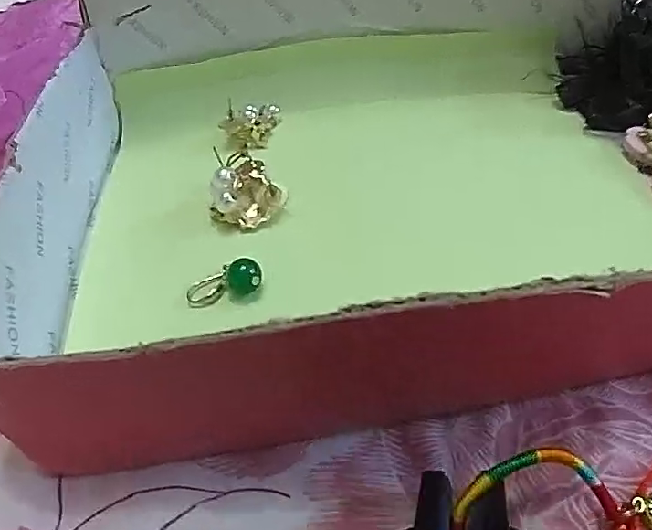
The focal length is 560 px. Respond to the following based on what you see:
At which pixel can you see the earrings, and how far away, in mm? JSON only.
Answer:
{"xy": [246, 196], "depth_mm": 178}

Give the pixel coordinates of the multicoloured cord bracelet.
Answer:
(557, 455)

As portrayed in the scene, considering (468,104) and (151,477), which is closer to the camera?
(151,477)

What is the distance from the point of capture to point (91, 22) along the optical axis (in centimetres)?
19.6

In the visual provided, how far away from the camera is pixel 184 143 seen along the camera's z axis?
21.6 cm

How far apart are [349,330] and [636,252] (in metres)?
0.112

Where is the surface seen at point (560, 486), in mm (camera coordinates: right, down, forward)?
(50, 48, 108)

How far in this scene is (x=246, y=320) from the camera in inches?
5.95

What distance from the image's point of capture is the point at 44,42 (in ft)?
0.928

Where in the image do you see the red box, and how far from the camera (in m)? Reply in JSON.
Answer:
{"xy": [378, 375], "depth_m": 0.105}

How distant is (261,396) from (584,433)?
0.075 metres

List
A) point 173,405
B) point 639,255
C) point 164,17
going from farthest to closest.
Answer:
point 164,17 > point 639,255 > point 173,405

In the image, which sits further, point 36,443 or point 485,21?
point 485,21

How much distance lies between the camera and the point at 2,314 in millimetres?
120

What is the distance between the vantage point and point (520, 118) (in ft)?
0.685

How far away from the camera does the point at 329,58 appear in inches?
8.80

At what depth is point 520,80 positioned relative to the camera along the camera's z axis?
0.225m

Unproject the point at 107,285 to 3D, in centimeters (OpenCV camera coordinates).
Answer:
(-6.9, 0.4, 16.7)

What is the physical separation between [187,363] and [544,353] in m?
0.070
